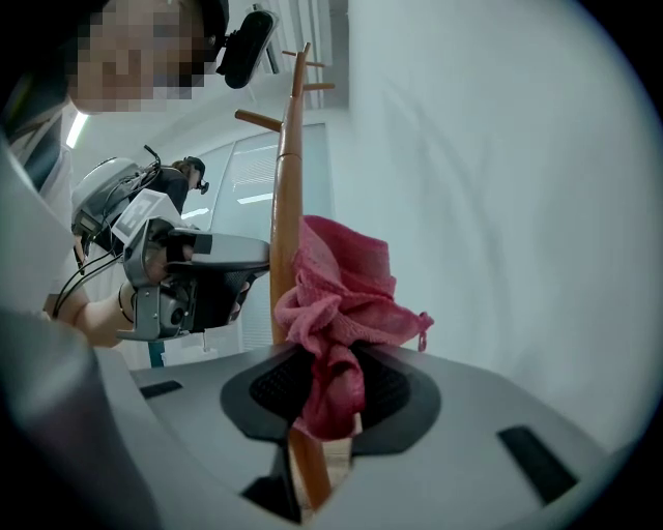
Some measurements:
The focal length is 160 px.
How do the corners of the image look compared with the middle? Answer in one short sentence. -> The corners are dark, while the middle is brighter.
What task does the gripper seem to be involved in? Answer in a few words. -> Handling a cloth at a coat stand
For this image, is the camera closer to the spot at pixel [212, 150] or not, when compared with the spot at pixel [234, 275]? (Y/N) -> N
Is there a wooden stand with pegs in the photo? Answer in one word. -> Yes
Is the spot at pixel [288, 236] nearer than 9.9 cm to the camera or not? (Y/N) -> N
The spot at pixel [382, 276] is how far from the camera? -> 10.5 cm
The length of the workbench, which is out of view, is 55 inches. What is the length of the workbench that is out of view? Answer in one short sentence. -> The workbench is 55 inches long.
Is the spot at pixel [306, 145] farther from the camera than the cloth at [342, 290], or is it the other way around? -> the spot at pixel [306, 145]
